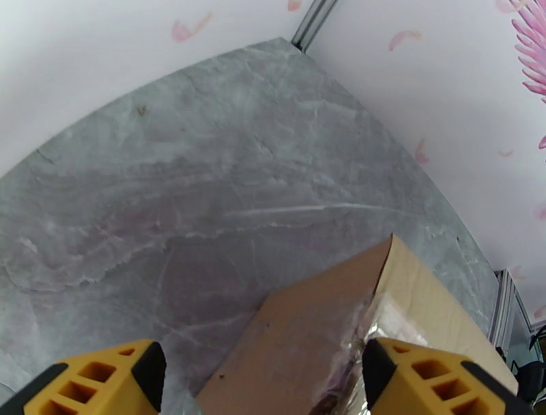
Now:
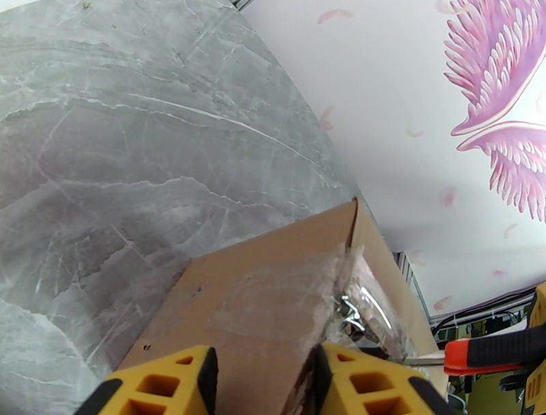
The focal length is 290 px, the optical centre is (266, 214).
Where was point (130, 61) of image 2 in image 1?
[216, 171]
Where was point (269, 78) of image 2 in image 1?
[359, 131]
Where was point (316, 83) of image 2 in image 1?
[404, 116]
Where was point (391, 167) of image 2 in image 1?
[489, 191]
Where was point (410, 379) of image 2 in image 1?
on the gripper
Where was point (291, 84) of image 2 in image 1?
[381, 129]
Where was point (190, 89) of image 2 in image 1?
[286, 183]
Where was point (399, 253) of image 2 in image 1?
[502, 271]
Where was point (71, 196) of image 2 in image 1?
[199, 339]
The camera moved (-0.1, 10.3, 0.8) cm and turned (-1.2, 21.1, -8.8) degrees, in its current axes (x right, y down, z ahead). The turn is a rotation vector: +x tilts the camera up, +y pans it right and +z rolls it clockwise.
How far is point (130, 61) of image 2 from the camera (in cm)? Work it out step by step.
Match in image 1: (216, 171)
Lens distortion: too large to triangulate
Depth ≈ 25.8 cm
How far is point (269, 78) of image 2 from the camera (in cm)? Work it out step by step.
Match in image 1: (359, 131)
Lens distortion: too large to triangulate
Depth ≈ 45.6 cm
